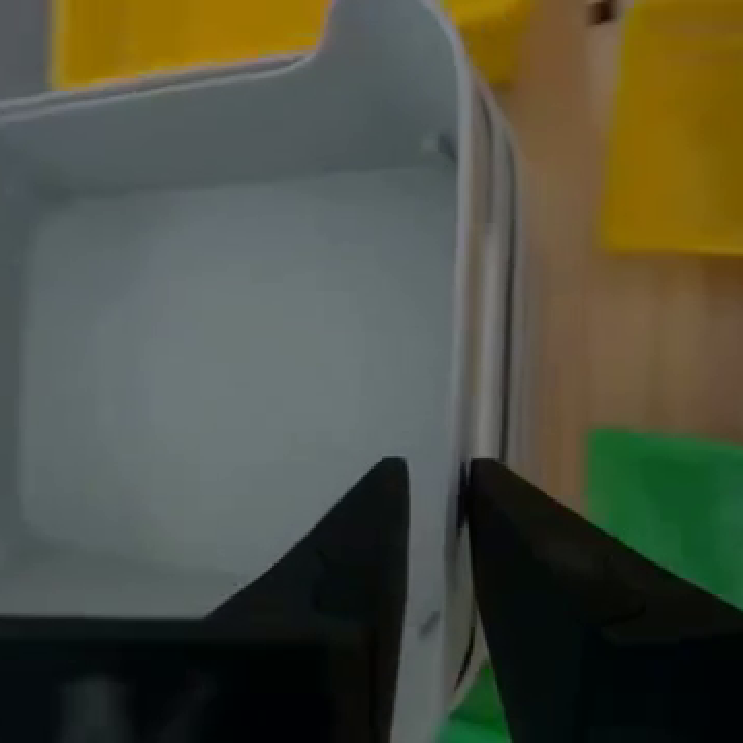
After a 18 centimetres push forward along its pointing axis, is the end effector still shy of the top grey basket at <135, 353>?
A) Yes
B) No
B
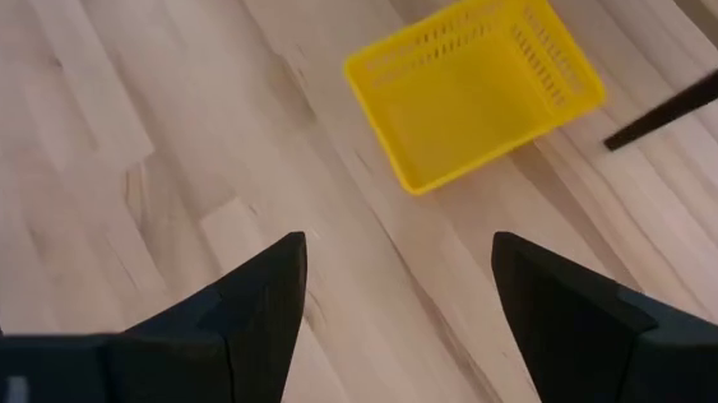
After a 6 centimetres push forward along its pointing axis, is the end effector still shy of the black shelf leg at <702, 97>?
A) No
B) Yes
B
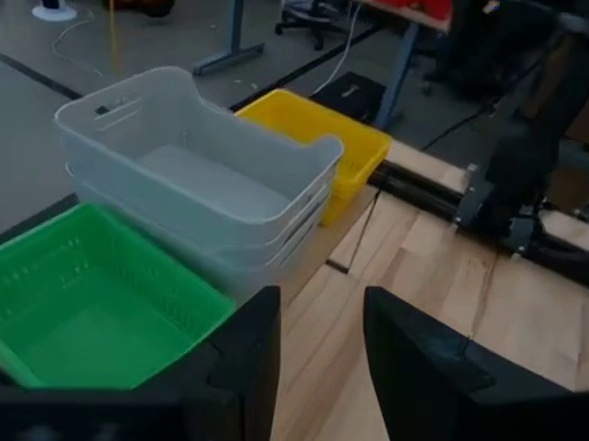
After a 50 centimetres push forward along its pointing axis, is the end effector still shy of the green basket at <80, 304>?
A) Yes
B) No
B
